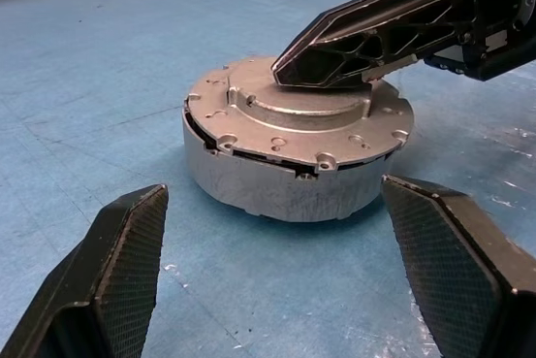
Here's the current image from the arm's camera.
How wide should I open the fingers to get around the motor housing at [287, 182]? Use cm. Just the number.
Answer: 4.8
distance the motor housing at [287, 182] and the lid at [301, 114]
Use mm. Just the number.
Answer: 26
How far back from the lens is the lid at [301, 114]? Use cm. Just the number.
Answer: 13.7
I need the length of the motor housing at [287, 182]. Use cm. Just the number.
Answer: 7.9
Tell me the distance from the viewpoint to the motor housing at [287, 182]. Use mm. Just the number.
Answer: 128
